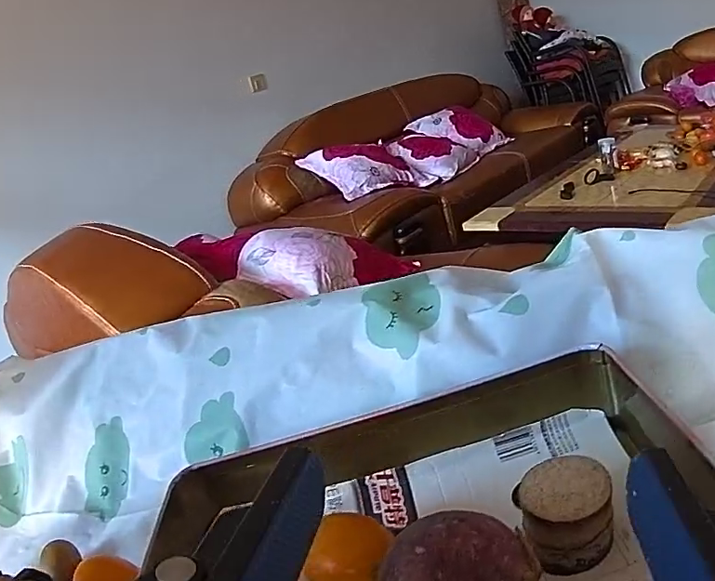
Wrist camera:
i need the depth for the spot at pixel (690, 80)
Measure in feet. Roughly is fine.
~9 ft
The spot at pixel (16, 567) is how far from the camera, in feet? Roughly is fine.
~1 ft
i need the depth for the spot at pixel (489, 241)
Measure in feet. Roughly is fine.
~5 ft
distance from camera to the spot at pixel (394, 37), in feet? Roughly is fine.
~11 ft
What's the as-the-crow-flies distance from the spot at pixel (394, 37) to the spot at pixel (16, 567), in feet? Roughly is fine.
~12 ft
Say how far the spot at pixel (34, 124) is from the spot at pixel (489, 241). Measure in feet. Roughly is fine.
~6 ft
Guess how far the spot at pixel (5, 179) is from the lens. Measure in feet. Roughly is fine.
~7 ft
